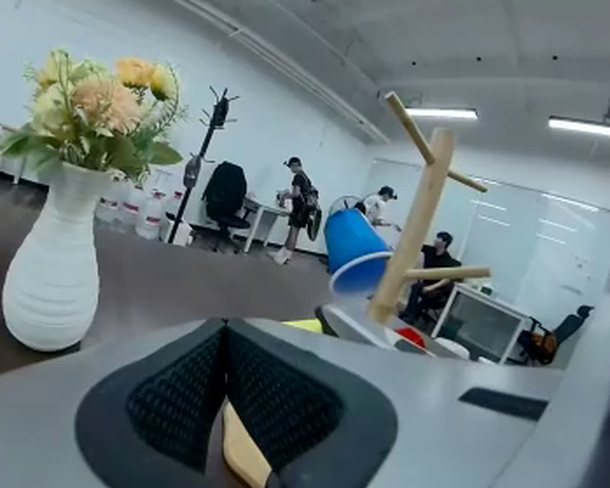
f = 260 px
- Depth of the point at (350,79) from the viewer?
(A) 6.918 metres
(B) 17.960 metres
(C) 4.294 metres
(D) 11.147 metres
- C
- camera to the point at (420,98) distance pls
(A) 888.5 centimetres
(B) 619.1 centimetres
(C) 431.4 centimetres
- C
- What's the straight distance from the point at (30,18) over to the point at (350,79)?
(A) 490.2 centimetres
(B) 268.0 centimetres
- A
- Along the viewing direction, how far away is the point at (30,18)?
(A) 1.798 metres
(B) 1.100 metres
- B
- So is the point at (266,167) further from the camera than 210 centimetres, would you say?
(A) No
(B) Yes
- B
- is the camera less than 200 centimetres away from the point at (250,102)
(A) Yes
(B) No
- B
